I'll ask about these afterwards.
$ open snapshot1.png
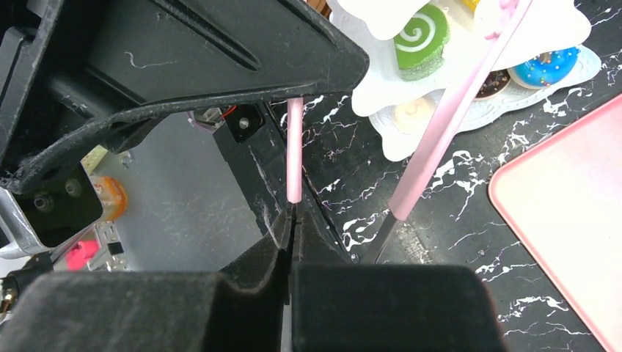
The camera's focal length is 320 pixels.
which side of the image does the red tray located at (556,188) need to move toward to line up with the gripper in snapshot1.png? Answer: left
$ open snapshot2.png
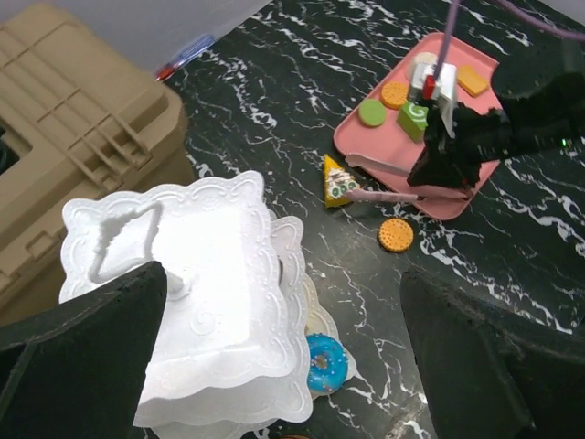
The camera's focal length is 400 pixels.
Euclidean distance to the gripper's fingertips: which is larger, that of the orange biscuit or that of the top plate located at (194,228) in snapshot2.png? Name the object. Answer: the orange biscuit
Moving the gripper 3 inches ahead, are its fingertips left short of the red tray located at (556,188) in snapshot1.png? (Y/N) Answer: Y
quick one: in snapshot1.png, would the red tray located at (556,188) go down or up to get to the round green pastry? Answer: up
